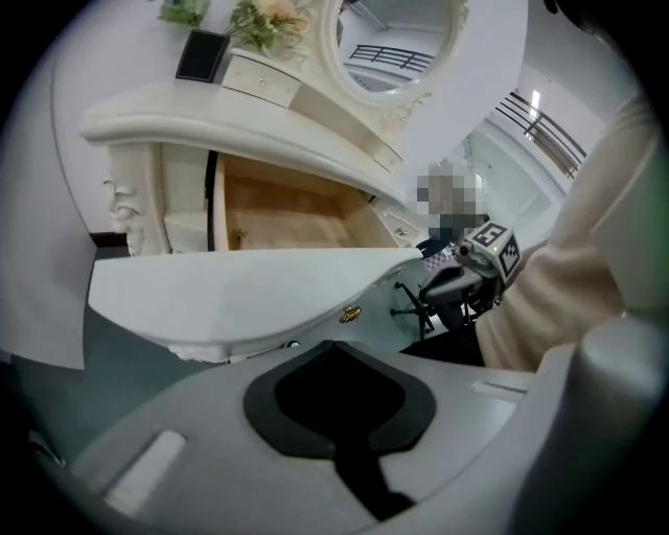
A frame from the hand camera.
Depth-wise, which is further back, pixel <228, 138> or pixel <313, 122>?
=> pixel <313, 122>
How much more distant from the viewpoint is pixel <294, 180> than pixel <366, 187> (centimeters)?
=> 5.4 cm
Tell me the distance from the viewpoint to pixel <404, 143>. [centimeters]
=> 64.2 cm
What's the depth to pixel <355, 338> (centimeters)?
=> 99.9 cm
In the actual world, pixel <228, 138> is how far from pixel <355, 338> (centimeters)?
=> 111.1 cm
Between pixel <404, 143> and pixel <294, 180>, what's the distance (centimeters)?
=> 69.2 cm
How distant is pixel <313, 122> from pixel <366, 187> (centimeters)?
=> 29.9 cm
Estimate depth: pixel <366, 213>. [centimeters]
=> 35.6 cm
